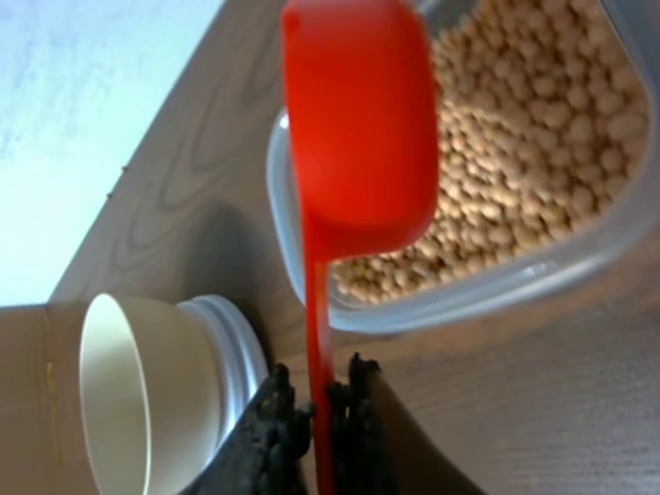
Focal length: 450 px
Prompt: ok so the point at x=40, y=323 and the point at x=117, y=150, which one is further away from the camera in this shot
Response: My answer is the point at x=40, y=323.

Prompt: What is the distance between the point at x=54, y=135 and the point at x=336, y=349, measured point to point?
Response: That's roughly 423 millimetres.

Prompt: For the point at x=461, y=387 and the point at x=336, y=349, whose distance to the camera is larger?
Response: My answer is the point at x=336, y=349.

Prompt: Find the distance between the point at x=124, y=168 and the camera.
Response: Roughly 588 millimetres from the viewpoint.

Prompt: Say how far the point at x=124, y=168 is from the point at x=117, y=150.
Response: I'd say 42 millimetres.

